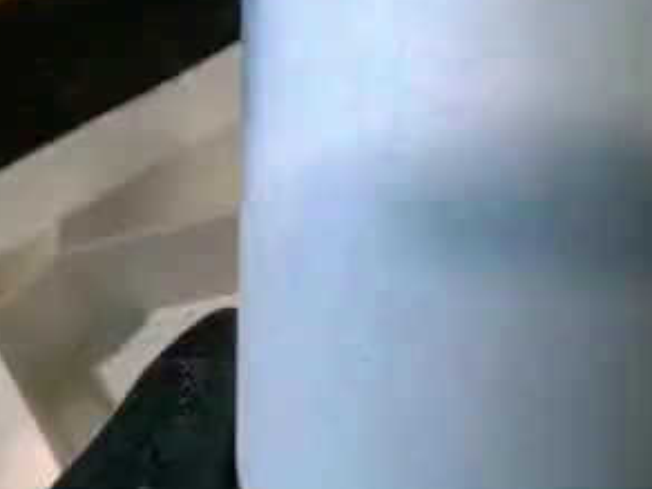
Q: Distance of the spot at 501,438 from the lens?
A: Around 6.1 centimetres
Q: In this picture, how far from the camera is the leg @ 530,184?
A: Around 5.9 centimetres
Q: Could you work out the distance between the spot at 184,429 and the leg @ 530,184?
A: Around 3.8 centimetres
